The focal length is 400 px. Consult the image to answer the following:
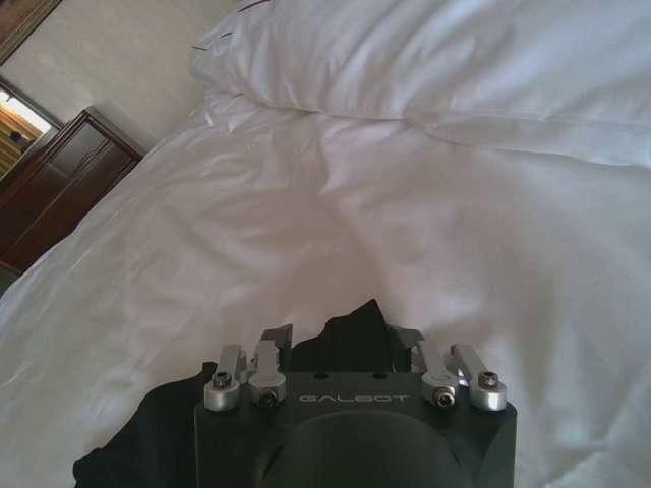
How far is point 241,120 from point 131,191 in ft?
1.488

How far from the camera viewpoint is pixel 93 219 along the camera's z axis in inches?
45.61

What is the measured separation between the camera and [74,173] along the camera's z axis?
8.512 ft

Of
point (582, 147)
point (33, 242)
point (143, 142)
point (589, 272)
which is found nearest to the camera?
point (589, 272)

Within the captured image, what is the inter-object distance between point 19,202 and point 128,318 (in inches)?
104.40

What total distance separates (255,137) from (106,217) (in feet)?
2.072

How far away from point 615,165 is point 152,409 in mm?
373

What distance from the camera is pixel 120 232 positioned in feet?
2.744

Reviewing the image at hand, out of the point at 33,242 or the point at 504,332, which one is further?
the point at 33,242

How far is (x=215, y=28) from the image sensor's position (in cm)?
124.3

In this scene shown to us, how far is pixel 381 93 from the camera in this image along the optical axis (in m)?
0.348

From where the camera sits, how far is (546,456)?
14.9cm

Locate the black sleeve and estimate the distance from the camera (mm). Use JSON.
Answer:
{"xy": [350, 317], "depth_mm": 242}

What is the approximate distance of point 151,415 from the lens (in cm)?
33.9

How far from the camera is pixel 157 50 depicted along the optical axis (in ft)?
9.566

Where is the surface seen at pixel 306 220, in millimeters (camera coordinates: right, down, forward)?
(-14, -26, 381)

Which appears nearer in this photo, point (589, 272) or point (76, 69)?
point (589, 272)

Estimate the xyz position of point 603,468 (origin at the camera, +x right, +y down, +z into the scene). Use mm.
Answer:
(98, 77, 139)
